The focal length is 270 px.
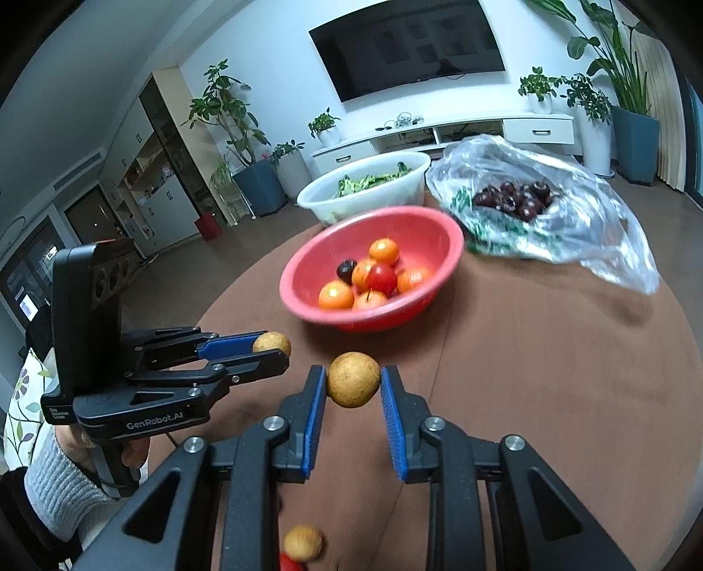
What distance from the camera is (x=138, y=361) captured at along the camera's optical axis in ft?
0.420

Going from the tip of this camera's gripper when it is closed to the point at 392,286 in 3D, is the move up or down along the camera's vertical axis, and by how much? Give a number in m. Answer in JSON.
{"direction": "up", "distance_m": 0.055}

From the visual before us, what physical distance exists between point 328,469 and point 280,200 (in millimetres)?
2619

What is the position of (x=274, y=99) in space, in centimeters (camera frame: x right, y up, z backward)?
(-70.1, 184.8, -184.4)

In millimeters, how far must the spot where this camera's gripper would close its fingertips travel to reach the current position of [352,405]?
16

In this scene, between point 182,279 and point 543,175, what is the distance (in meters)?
2.771

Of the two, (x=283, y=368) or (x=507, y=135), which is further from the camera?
(x=507, y=135)

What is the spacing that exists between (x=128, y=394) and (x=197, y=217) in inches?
143.06

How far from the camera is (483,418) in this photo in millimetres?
162

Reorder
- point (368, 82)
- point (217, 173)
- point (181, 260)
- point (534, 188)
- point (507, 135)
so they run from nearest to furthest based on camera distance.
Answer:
point (534, 188), point (507, 135), point (368, 82), point (217, 173), point (181, 260)

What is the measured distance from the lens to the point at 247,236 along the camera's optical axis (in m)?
2.293

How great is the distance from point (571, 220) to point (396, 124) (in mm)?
1970

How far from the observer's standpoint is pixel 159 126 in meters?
2.053

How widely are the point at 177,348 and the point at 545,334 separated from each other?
298 mm

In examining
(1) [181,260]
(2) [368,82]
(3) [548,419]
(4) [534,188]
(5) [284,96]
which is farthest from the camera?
(1) [181,260]

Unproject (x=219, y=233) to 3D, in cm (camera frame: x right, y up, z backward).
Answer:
(-156.6, 84.4, -283.6)

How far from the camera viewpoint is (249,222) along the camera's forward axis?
262.0cm

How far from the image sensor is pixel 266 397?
0.246m

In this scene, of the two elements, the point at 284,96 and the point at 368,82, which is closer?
the point at 368,82

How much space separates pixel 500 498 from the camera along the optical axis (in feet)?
0.167

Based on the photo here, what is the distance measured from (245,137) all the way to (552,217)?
2.603m

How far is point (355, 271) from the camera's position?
300mm

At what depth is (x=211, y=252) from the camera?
2424 millimetres

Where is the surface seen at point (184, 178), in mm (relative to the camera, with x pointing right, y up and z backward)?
(-2052, 1542, -2558)

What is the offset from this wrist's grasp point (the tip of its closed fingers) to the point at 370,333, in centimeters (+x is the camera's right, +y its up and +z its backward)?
(1.6, 0.8, -13.5)

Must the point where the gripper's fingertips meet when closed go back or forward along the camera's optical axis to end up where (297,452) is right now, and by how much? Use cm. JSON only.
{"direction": "back", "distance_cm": 6.3}
